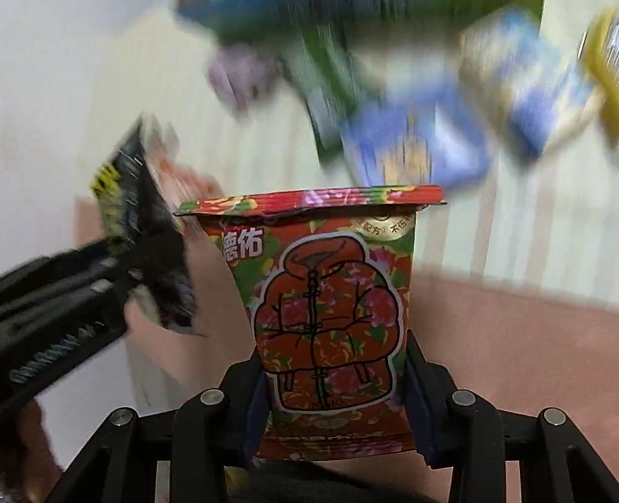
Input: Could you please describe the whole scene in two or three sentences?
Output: A black gripper holds a colourful floral packet with a picture of a padded jacket on its front. To the left, part of another black gripper is visible near a dark packet with yellow markings. Several blurry packets and other items lie on a striped surface in the background.
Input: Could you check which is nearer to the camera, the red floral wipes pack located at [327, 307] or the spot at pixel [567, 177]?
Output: The red floral wipes pack located at [327, 307]
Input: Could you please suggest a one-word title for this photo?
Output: Grasping
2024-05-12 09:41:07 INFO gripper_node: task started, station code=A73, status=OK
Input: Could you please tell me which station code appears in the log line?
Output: A73
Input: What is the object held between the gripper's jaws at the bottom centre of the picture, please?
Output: A red floral packet with a jacket design
